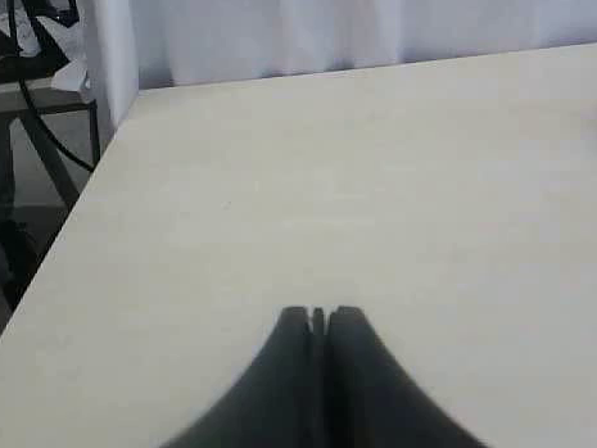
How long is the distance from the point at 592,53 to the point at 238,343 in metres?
0.487

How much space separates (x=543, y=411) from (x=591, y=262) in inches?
4.65

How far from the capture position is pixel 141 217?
488 millimetres

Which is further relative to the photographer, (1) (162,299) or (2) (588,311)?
(1) (162,299)

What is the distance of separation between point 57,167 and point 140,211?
1.119 metres

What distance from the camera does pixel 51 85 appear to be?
0.707 m

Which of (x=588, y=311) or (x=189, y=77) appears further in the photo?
(x=189, y=77)

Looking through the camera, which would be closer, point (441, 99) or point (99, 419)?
point (99, 419)

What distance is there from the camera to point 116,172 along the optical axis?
0.553 metres

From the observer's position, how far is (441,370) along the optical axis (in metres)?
0.328

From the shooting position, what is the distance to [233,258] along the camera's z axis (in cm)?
43.2

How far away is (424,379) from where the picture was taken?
325 mm

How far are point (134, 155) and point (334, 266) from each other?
253 mm

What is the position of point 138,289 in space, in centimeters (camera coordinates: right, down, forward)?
(-10.3, 4.2, 41.7)

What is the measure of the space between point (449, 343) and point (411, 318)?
0.028 m

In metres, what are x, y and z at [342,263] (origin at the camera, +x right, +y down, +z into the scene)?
(0.029, 0.026, 0.412)

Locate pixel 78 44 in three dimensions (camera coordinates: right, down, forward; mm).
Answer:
(-253, -208, 746)

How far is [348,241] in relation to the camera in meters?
0.430

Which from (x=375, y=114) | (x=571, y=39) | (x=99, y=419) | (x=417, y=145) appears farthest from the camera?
(x=571, y=39)

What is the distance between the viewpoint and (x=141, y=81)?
0.708 m

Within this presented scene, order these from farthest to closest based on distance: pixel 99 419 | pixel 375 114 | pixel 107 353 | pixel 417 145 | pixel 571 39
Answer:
1. pixel 571 39
2. pixel 375 114
3. pixel 417 145
4. pixel 107 353
5. pixel 99 419

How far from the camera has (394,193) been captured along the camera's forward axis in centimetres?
47.1

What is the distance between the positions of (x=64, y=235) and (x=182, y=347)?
166mm
